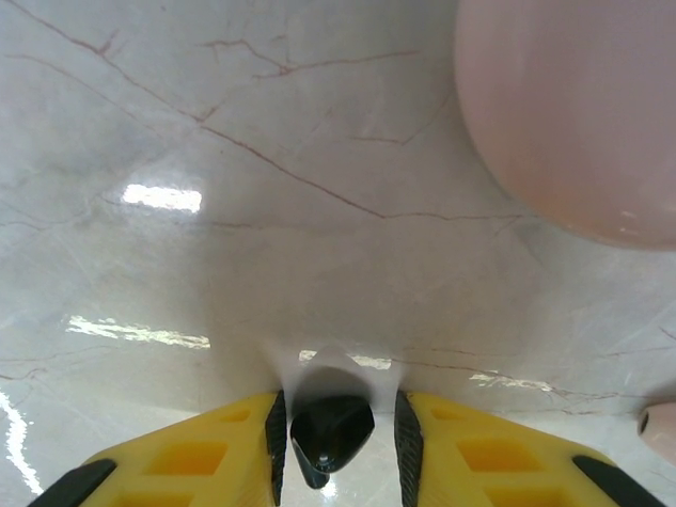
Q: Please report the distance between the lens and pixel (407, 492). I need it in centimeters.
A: ~8.2 cm
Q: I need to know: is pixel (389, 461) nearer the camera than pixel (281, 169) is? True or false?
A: False
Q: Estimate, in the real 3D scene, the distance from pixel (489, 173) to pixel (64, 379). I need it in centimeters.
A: ~9.4 cm
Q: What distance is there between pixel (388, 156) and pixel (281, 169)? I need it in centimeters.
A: ~1.6 cm
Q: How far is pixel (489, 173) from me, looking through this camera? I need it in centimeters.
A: ~6.2 cm
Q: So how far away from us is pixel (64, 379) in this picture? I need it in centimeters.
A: ~8.9 cm
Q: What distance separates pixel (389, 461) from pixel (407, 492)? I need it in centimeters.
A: ~2.1 cm
